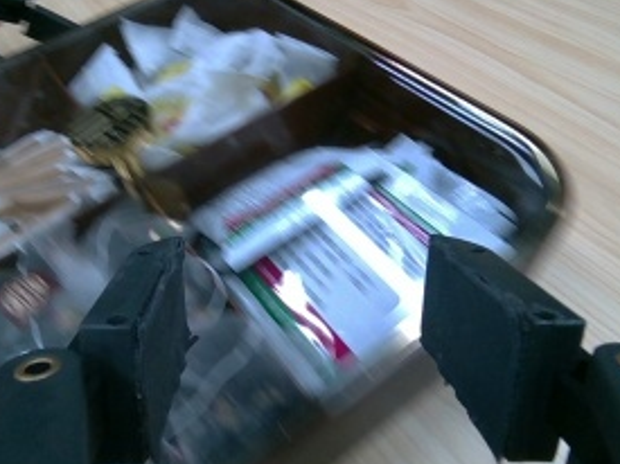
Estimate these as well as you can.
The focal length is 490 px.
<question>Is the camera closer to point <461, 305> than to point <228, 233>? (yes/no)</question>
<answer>Yes.</answer>
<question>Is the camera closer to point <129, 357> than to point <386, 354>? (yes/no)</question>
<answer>Yes.</answer>
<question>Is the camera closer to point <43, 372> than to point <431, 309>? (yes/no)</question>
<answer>Yes.</answer>
